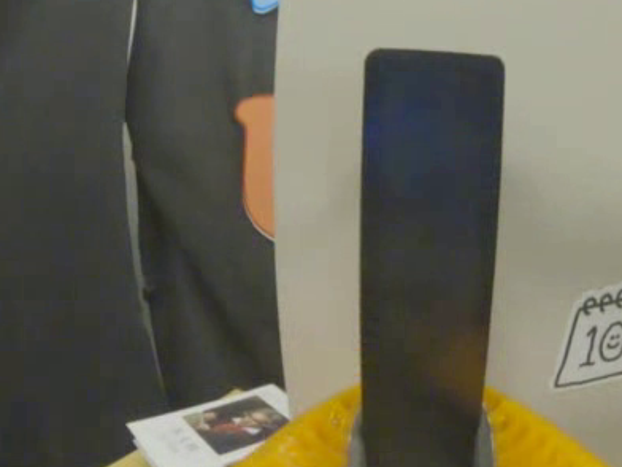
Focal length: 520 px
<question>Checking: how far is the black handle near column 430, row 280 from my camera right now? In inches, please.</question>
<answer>4.2</answer>
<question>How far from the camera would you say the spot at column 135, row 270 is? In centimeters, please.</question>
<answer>114.0</answer>
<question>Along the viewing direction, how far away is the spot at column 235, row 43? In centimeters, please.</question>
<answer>95.6</answer>
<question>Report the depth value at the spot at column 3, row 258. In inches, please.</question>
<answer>35.8</answer>
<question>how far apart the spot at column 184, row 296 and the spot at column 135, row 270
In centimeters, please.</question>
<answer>13.5</answer>
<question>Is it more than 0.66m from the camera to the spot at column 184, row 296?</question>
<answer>yep</answer>
